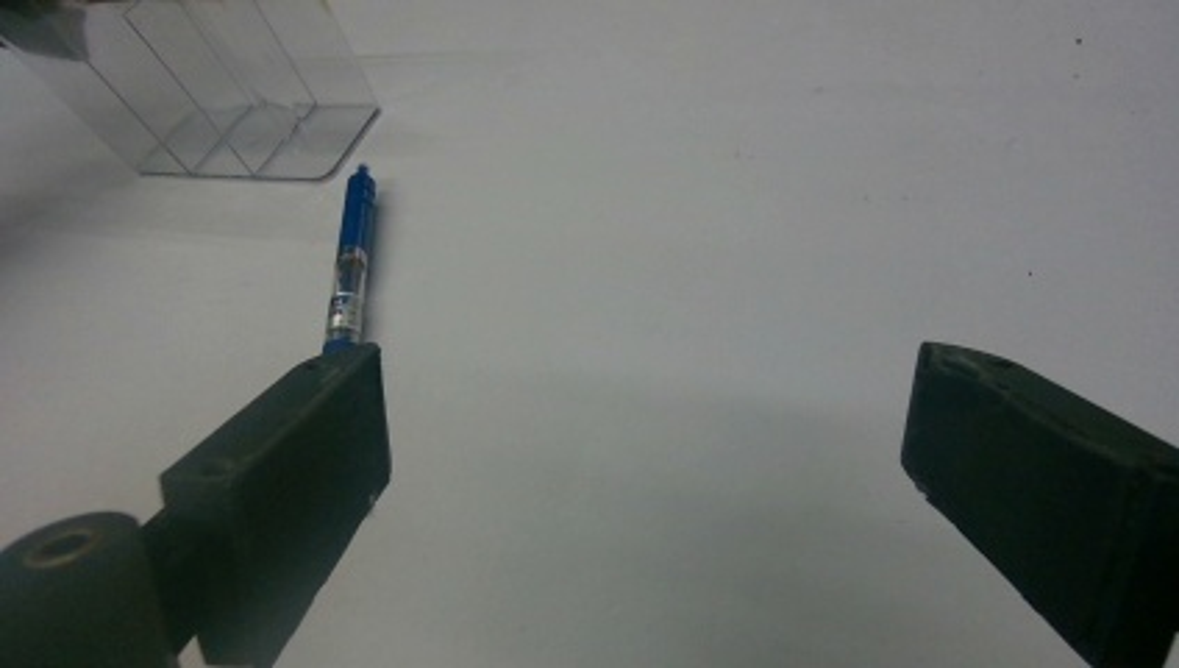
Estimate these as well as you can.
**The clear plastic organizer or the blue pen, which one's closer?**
the blue pen

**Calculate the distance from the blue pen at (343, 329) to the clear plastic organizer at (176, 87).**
14.0 centimeters

